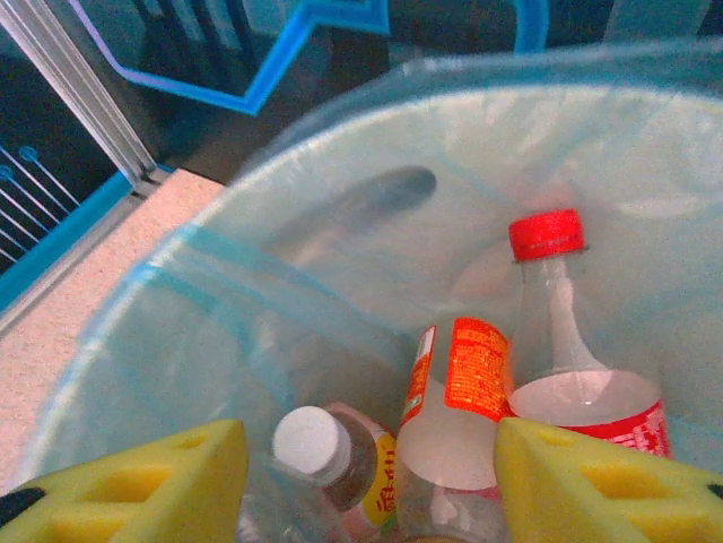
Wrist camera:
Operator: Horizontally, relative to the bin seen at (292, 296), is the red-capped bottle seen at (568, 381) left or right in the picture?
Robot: Right.
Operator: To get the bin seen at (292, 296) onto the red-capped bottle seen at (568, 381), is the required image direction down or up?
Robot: Down.
